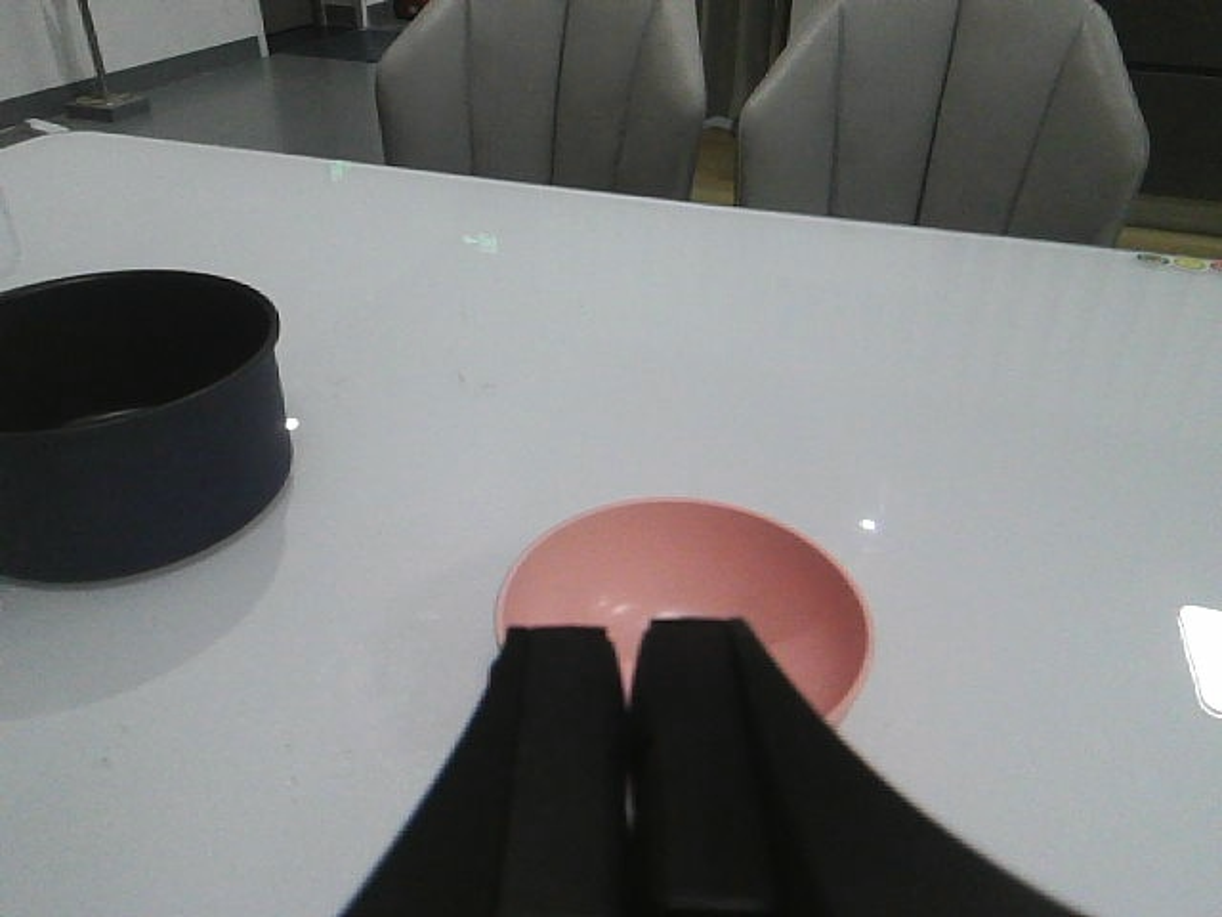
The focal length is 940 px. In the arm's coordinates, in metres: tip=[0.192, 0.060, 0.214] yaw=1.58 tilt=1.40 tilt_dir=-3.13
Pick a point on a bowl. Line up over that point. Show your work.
Bowl: at (625, 564)
Spot straight below the gripper: (629, 694)
Error right in the picture ≈ 0.000 m
Error up in the picture ≈ 0.227 m
Picture right, in the arm's axes = (cos(yaw), sin(yaw)) = (cos(1.58), sin(1.58)) = (-0.009, 1.000)
Picture up, in the arm's axes = (-sin(yaw), cos(yaw)) = (-1.000, -0.009)
Move = error right × picture right + error up × picture up = 0.000 × (-0.009, 1.000) + 0.227 × (-1.000, -0.009) = (-0.227, -0.002) m
New position = tip + move = (0.192, 0.060) + (-0.227, -0.002) = (-0.035, 0.058) m
Distance to move = √((-0.227)² + (-0.002)²) = 0.227 m
Already lined up (within 0.02 m)? 0.227 ≥ 0.02, so no
